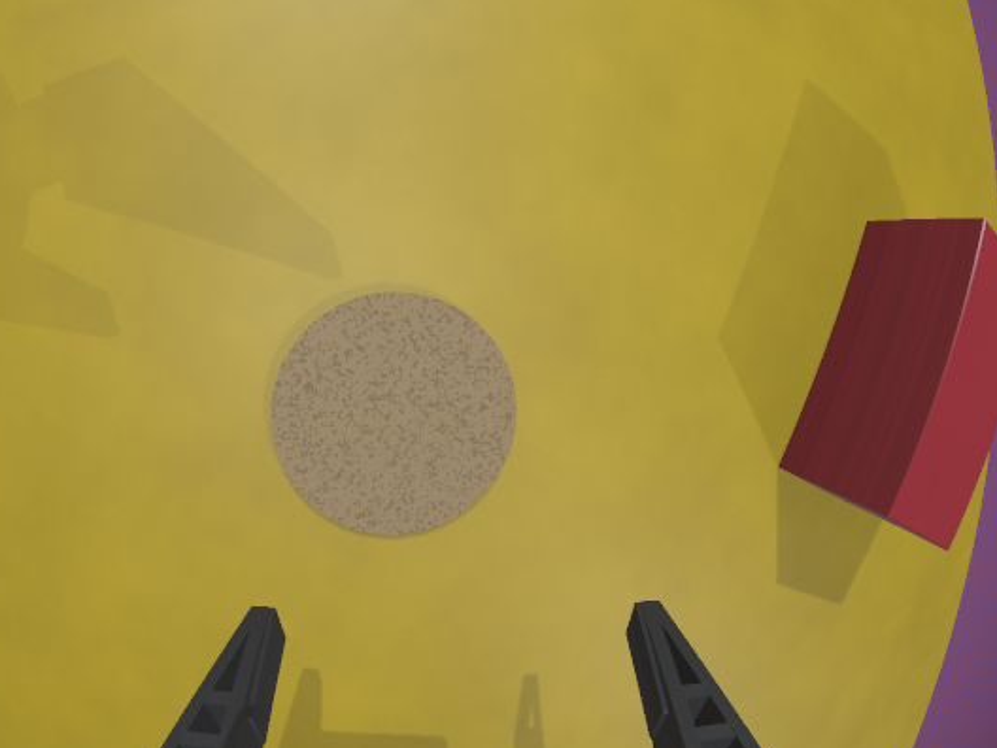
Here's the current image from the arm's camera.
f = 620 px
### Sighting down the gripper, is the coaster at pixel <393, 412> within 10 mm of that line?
nope

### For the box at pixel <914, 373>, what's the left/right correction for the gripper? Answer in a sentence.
Lining my fingers up with the box takes a sideways move of 183 mm to the right.

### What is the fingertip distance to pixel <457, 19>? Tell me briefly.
Pixel <457, 19> lies roughly 203 mm from the fingertips.

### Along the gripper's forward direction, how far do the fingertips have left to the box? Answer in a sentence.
The remaining forward travel before the fingers are even with the box is 86 mm.

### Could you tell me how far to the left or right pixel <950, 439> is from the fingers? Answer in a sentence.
Lining my fingers up with pixel <950, 439> takes a sideways move of 197 mm to the right.

